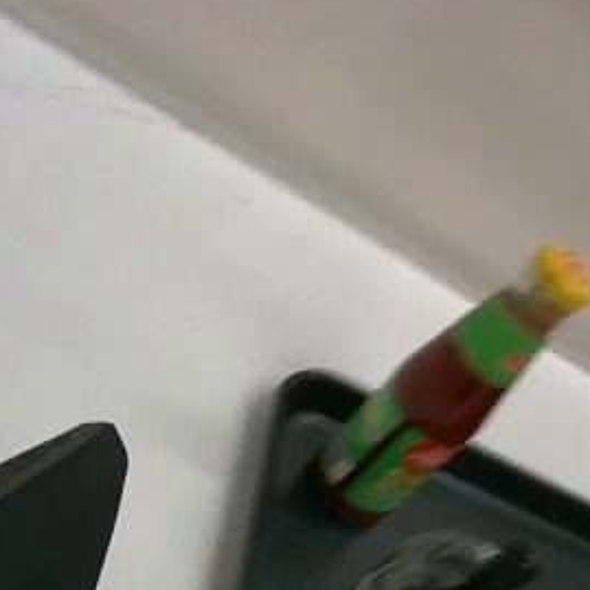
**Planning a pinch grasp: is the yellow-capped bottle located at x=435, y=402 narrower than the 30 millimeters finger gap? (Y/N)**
N

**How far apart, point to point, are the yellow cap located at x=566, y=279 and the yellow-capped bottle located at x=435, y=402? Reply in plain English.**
The distance is about 89 millimeters.

